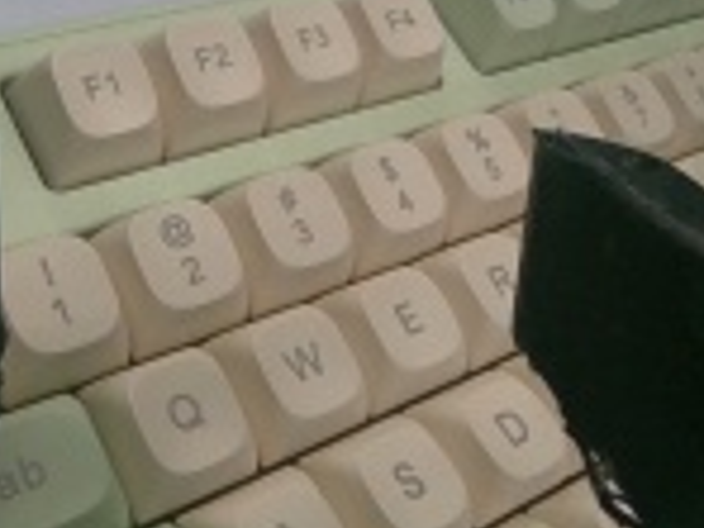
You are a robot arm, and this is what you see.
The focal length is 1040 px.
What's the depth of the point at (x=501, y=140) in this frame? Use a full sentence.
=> The distance between the lens and the point at (x=501, y=140) is 7 in.
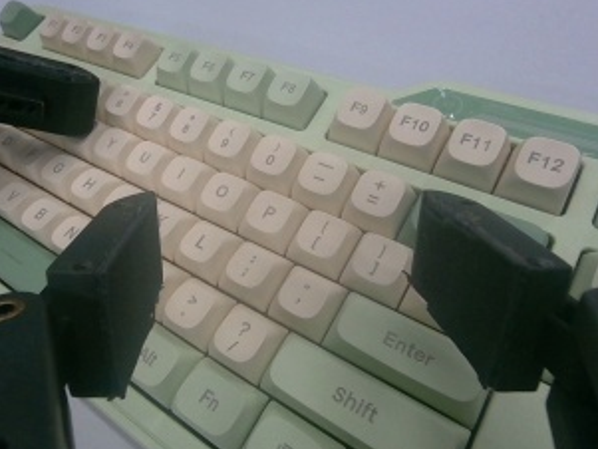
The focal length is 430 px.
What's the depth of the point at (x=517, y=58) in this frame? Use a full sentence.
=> The distance between the lens and the point at (x=517, y=58) is 8 in.
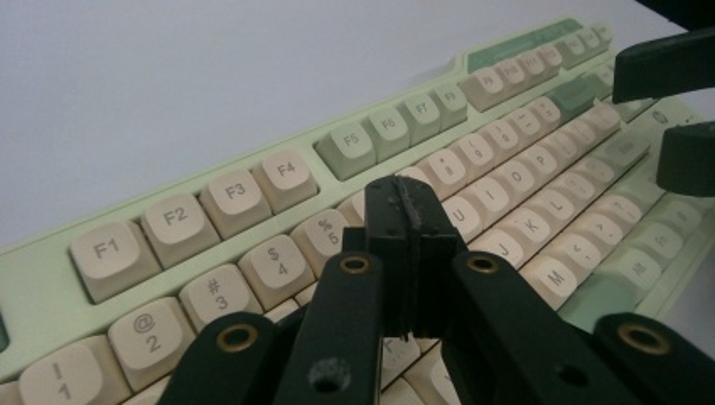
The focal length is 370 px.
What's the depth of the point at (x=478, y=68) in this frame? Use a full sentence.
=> The distance between the lens and the point at (x=478, y=68) is 8 in.
